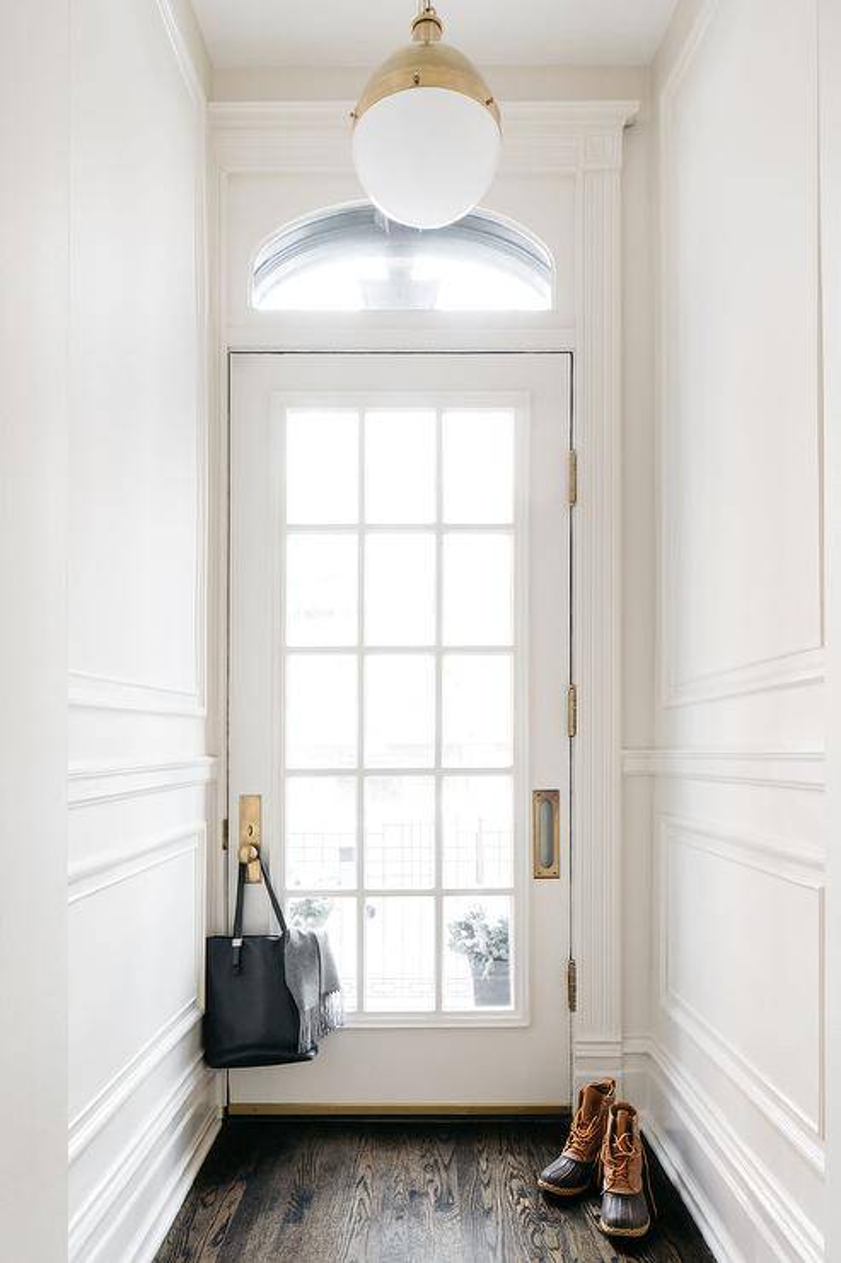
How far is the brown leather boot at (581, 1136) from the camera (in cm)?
251.2
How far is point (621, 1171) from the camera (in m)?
2.342
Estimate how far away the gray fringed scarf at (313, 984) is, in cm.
276.0
